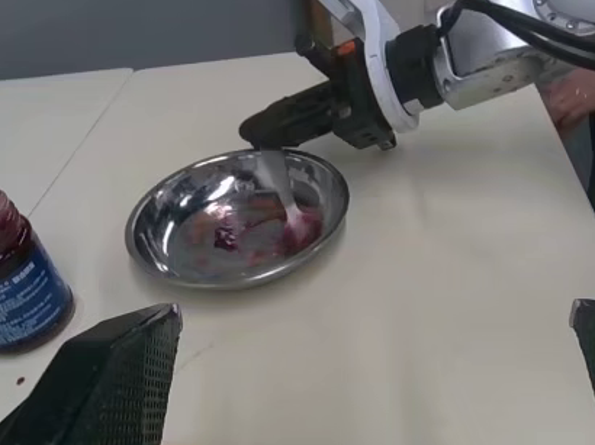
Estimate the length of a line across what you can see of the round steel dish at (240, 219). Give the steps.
Real size ≈ 13.5 cm
Endpoints: (129, 219), (344, 219)
Size in pixels = 344 - 129 = 215 px
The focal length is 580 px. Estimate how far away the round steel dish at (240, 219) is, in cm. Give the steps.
Distance from the camera = focal length * real size / size in pixels = 580 * 13.5 / 215 = 36.4 cm
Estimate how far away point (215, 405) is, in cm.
27.6
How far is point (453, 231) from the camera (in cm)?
35.1
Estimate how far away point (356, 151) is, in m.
0.432
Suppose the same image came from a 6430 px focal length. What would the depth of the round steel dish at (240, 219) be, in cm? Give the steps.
Distance from the camera = focal length * real size / size in pixels = 6430 * 13.5 / 215 = 403.7 cm
